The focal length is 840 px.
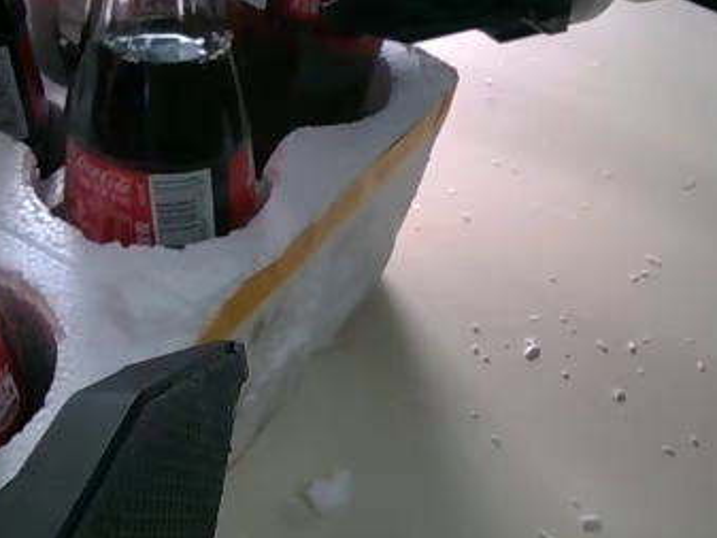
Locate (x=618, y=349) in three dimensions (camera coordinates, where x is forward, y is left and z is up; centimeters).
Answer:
(36.0, -11.5, -3.6)

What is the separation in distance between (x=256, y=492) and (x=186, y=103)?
13.5cm

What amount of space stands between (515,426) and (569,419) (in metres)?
0.024

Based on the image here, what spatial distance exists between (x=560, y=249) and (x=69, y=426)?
35.3 centimetres

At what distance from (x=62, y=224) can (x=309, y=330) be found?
0.094 m

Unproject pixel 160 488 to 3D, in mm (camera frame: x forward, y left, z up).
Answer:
(78, 18, -20)

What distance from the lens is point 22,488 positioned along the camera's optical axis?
6.8 centimetres

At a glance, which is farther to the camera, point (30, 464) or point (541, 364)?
point (541, 364)

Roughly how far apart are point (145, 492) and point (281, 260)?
0.534ft

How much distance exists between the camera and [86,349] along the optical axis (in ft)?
0.662

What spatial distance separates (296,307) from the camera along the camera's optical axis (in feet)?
0.858

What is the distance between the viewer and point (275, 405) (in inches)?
11.78

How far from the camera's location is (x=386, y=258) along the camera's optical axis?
1.145ft

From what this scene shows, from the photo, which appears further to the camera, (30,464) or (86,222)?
(86,222)

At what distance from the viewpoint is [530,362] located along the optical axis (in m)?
0.346

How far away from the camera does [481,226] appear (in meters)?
0.409

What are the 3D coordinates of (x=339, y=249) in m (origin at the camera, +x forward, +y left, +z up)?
(0.280, 0.006, 0.006)

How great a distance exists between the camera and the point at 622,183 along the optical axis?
45.9 cm

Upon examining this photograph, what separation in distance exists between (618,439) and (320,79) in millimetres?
180

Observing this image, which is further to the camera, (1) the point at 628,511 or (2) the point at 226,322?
(1) the point at 628,511

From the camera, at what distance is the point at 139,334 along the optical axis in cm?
20.8

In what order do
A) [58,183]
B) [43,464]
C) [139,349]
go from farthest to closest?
[58,183] → [139,349] → [43,464]

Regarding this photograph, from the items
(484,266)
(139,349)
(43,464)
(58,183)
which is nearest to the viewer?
(43,464)
